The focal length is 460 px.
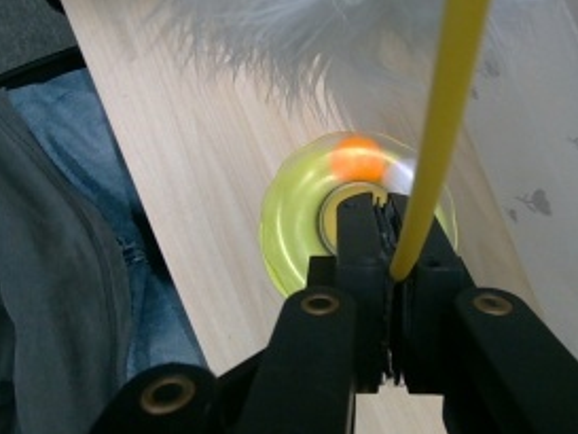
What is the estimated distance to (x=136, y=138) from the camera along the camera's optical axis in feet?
1.290

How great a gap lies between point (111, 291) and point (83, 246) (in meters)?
0.042

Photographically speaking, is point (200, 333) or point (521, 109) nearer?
point (521, 109)

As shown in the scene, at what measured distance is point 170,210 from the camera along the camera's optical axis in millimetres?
388

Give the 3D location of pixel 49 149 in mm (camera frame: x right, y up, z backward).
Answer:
(-203, 59, -417)

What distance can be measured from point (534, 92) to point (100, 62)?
0.339 metres

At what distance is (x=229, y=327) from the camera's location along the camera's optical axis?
378 millimetres

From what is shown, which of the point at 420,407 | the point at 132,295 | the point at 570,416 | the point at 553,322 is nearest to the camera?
the point at 570,416

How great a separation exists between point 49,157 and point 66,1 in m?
0.134

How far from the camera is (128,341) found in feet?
1.339

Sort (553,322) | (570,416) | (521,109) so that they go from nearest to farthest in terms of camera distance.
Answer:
(570,416) < (521,109) < (553,322)

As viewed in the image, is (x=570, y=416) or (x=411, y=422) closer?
(x=570, y=416)

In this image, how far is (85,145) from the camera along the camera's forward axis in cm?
42.5

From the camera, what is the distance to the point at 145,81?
15.56 inches

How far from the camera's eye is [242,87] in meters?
0.387

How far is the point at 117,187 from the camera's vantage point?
1.443 feet

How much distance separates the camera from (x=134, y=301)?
42.4 cm

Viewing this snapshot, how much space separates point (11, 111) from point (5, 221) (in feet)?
0.387

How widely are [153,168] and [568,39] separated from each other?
31.0cm

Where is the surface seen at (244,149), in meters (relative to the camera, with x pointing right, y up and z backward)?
(-0.035, 0.056, -0.385)

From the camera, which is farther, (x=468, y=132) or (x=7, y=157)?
(x=7, y=157)

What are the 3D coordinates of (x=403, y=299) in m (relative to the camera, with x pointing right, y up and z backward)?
(0.021, -0.015, -0.084)

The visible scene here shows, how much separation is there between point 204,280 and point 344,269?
31.0cm
